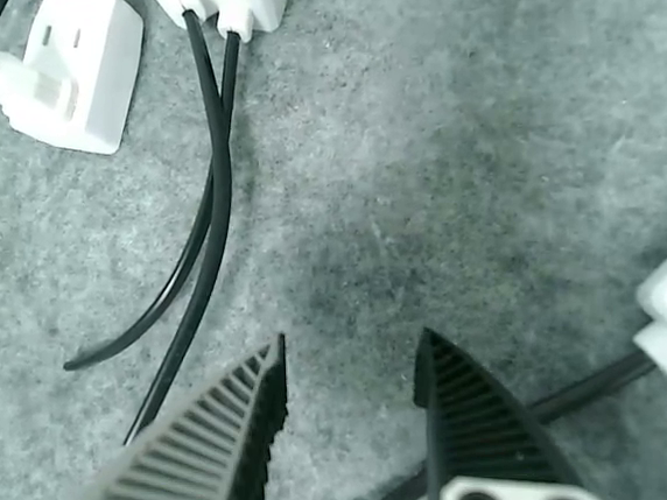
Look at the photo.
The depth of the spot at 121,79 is 6.9 inches.
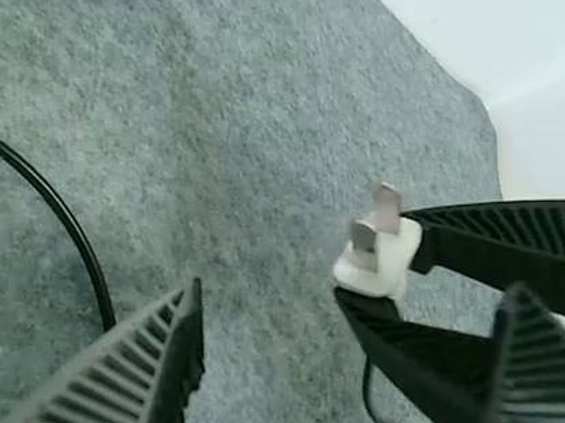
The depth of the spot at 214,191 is 11.7 inches.
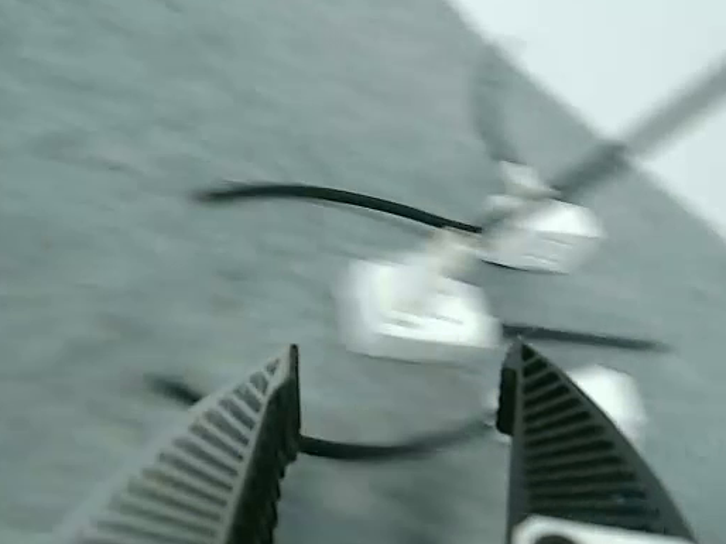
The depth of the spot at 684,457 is 11.5 inches.
